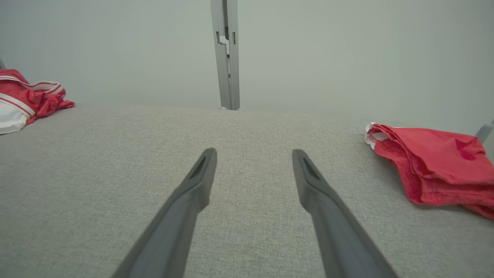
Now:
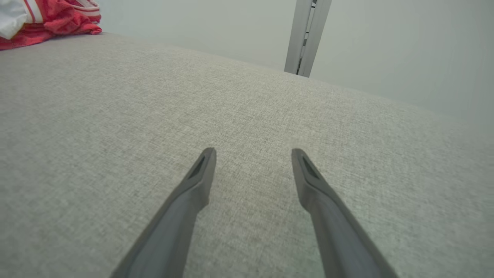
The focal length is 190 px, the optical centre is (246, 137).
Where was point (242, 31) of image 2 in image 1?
[182, 81]
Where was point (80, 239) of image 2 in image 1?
[129, 195]
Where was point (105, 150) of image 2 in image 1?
[124, 167]
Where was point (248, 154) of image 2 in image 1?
[191, 154]
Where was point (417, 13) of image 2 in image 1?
[290, 54]
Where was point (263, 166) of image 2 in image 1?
[198, 157]
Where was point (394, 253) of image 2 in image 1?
[246, 171]
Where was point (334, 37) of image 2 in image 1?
[246, 76]
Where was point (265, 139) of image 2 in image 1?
[198, 147]
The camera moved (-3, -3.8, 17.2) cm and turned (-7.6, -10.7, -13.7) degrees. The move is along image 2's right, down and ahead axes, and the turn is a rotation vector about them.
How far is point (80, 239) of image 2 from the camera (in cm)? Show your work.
Same point in image 1: (129, 195)
Lens distortion: too large to triangulate
Estimated depth: about 8.3 cm
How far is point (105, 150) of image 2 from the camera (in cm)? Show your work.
Same point in image 1: (124, 167)
Lens distortion: small
With the camera's turn undone = (124, 167) rotated by (7.6, 10.7, 13.7) degrees = (169, 117)
Parallax in x = 169 - 105 = 64 px
Pixels from centre = 169 - 246 = -77 px
Depth = (focal length * move right - pixels from centre * move ahead) / parallax = (190 * (-3) - (-77) * 17.2) / 64 = (-570 - (-1324.4)) / 64 = 754.4 / 64 = 11.8 cm
